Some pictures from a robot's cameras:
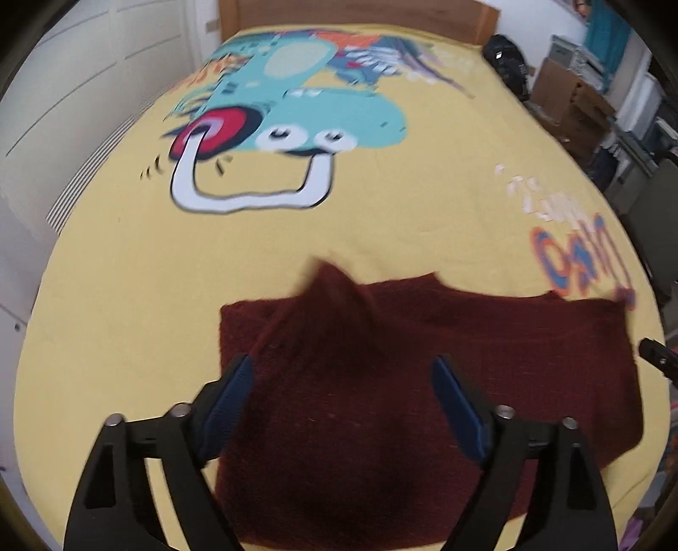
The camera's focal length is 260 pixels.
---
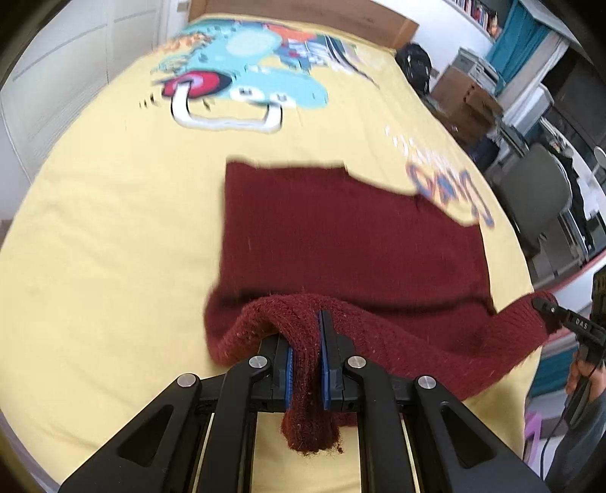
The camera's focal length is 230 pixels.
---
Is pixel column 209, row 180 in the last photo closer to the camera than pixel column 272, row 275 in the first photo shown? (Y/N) N
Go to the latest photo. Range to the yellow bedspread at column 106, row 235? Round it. About 23 centimetres
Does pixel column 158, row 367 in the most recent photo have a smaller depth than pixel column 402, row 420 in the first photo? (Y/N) N
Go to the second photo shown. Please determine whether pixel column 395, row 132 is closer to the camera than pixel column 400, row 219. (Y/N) N
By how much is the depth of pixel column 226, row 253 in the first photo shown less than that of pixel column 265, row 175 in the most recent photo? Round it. 5 centimetres
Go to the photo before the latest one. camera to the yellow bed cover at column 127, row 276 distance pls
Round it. About 24 centimetres
